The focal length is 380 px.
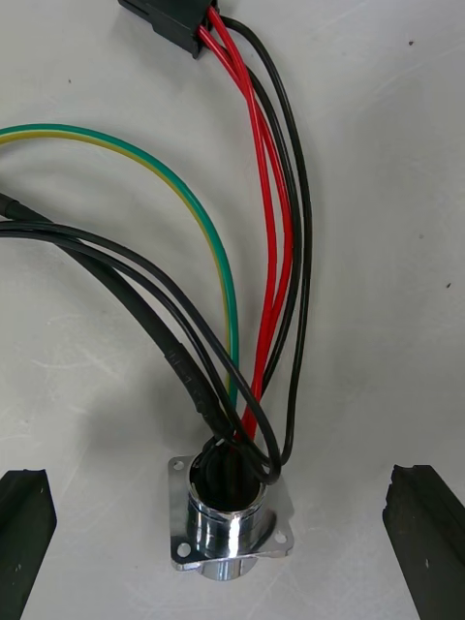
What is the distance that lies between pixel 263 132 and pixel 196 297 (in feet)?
0.165

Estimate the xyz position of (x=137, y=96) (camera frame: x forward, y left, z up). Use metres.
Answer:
(0.103, 0.025, 0.058)

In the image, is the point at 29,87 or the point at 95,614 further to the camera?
the point at 95,614

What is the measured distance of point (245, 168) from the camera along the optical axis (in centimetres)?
11.0

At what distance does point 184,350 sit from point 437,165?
0.300 ft

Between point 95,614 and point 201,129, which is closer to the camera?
point 201,129

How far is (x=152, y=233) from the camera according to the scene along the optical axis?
0.111m

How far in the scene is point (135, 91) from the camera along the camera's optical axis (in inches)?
4.04

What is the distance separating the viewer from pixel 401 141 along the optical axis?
0.362 feet

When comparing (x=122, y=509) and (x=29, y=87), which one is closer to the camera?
(x=29, y=87)

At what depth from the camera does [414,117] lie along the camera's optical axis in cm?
10.9

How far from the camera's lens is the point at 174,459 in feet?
0.385

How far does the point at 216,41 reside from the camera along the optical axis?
9.9 cm

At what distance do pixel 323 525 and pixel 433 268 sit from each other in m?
0.092

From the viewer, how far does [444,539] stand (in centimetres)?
7.6

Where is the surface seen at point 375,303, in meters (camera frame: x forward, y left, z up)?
(0.118, -0.045, 0.002)

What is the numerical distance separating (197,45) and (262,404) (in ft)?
0.345

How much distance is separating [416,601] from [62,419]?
0.107m

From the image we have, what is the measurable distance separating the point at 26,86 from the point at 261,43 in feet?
0.210

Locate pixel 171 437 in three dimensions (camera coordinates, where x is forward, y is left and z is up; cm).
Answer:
(12.2, 1.8, -4.1)

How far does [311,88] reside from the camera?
0.350ft
